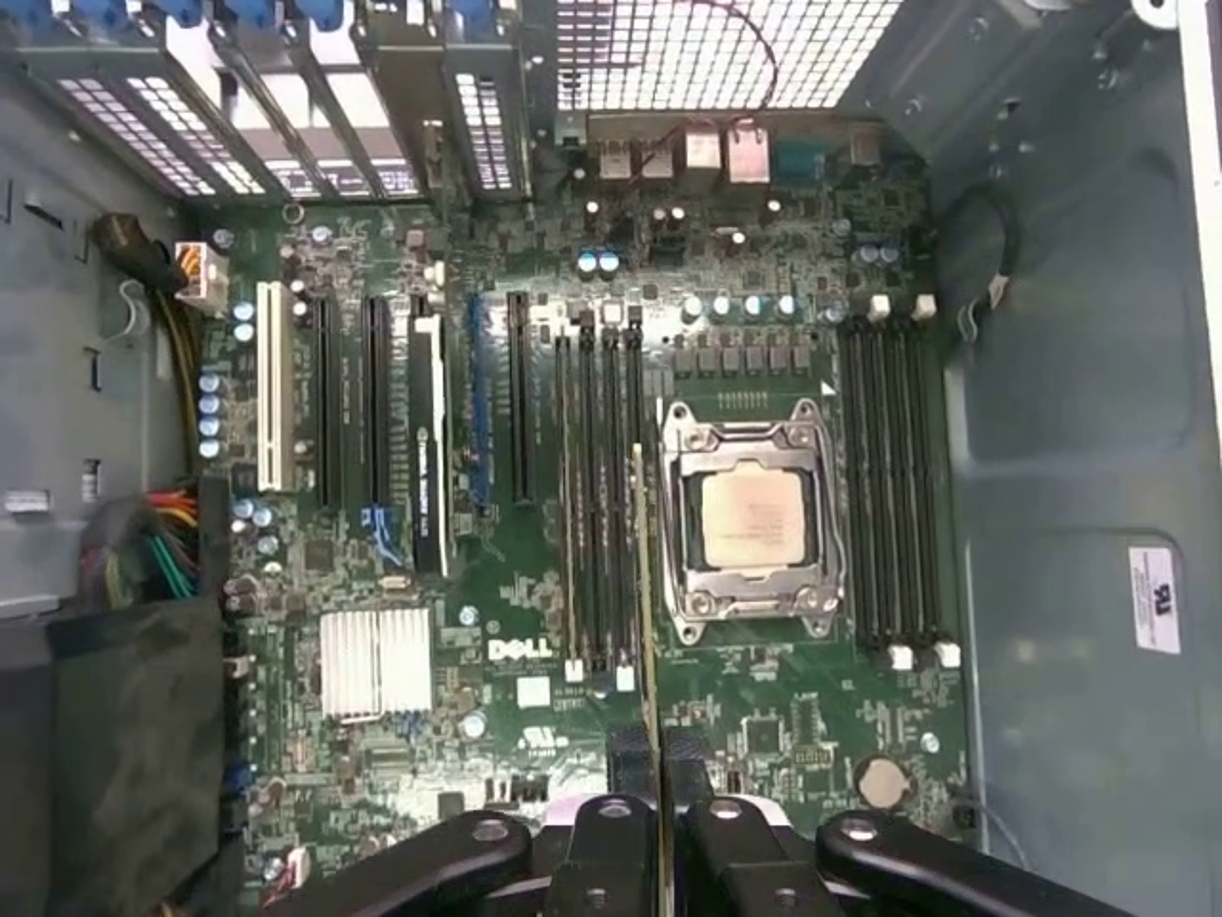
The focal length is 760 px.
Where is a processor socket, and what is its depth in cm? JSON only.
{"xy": [753, 549], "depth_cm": 31.9}
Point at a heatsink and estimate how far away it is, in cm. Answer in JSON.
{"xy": [375, 654], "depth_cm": 30.7}
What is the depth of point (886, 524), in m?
0.328
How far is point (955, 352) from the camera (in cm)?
33.2
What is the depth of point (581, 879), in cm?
9.5
